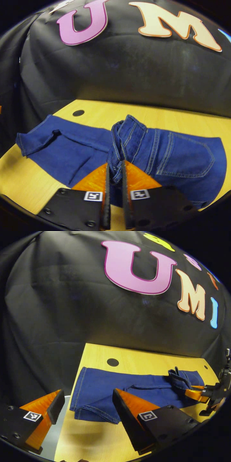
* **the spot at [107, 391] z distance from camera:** 27.8cm
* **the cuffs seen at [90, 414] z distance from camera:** 19.6cm
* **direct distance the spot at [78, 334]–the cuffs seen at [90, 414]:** 37.2cm
